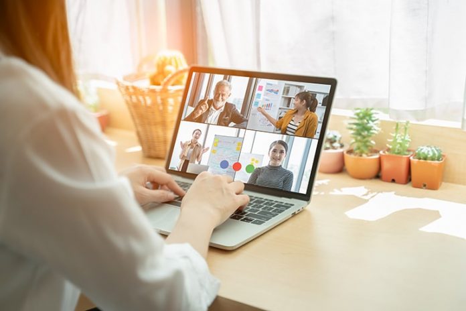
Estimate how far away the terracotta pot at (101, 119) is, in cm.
187.3
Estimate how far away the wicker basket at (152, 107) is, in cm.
151.3
